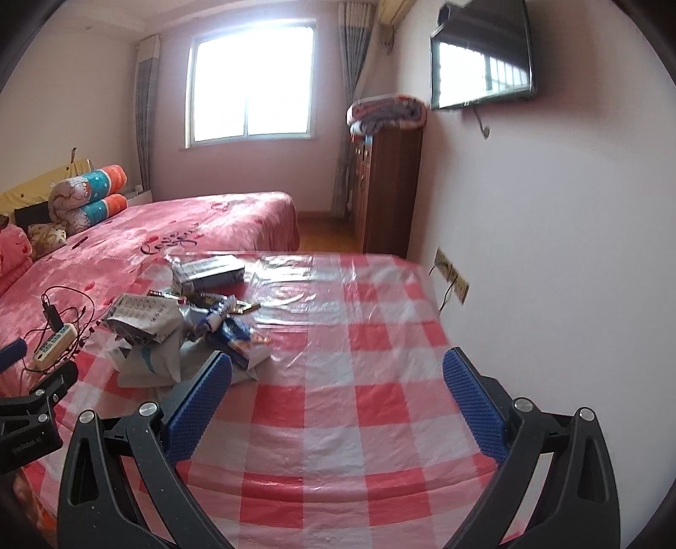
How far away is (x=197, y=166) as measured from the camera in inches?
92.64

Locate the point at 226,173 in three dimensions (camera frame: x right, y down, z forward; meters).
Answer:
(-1.221, -1.131, 2.434)

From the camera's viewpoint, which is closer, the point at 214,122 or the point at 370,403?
the point at 370,403

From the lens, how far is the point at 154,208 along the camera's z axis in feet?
4.842

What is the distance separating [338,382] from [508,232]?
705 millimetres

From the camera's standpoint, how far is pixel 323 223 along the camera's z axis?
2.547 meters

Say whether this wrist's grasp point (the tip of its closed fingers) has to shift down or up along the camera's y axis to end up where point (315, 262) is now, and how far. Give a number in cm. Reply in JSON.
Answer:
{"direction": "up", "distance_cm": 7.1}

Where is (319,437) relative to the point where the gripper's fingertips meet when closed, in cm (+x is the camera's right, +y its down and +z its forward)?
(-2.2, 12.3, 9.8)

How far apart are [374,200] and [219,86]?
2263mm

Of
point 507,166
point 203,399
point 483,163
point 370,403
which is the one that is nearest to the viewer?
point 203,399

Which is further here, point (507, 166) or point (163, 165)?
point (163, 165)

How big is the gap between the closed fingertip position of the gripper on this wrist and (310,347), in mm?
220

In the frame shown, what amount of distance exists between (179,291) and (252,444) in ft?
0.949

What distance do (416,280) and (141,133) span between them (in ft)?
10.644

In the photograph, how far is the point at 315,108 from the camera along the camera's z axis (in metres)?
2.174

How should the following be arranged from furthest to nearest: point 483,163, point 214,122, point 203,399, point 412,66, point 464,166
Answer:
point 214,122 > point 412,66 > point 464,166 > point 483,163 > point 203,399

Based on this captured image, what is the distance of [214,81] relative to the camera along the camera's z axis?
1.973 meters

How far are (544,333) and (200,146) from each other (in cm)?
312.1

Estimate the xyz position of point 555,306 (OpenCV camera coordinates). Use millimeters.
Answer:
(526, 66, 474)

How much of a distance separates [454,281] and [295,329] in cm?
89.8

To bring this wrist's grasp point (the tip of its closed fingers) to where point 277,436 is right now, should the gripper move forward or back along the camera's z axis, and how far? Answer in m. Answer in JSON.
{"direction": "forward", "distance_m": 0.095}

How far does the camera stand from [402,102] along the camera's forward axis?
3.991 ft

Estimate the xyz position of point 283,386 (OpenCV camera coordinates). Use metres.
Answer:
(-0.066, 0.124, 0.280)

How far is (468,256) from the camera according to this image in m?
0.942

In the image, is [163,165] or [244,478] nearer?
[244,478]

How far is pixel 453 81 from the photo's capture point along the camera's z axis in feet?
2.430

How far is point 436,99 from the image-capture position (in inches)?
36.57
